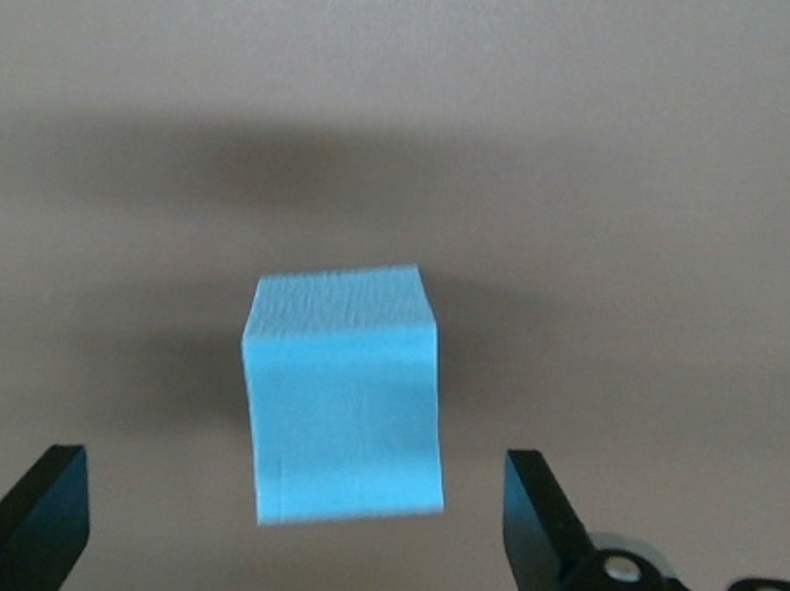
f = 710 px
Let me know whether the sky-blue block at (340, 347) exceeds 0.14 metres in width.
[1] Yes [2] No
2
